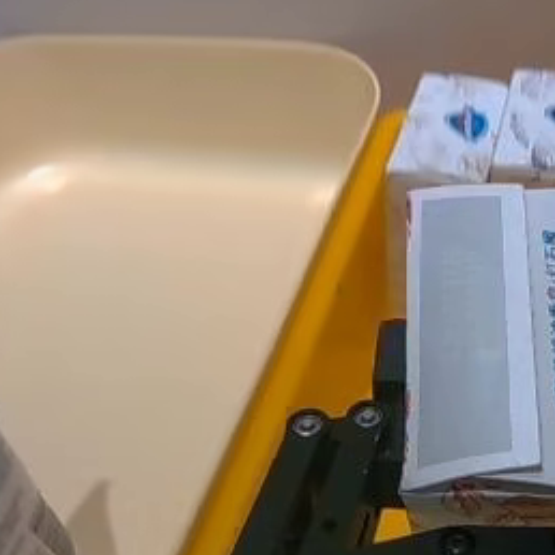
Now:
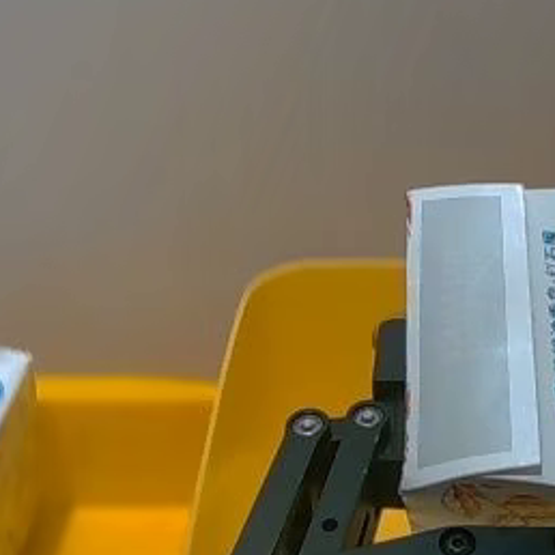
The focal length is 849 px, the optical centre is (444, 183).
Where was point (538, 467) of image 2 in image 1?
moved
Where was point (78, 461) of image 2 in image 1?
out of view
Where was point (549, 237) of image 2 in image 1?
moved
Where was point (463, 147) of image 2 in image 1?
out of view
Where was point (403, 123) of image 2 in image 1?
out of view
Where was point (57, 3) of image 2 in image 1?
out of view
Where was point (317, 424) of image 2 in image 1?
on the gripper
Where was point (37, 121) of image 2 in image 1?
out of view
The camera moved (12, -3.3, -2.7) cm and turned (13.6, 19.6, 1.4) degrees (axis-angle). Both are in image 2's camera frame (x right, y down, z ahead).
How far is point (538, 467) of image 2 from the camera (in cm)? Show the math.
Same point in image 1: it moved, so can't triangulate
Depth ≈ 13.6 cm
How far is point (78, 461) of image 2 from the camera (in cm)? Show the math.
Same point in image 1: out of view, so can't triangulate
Depth ≈ 39.3 cm
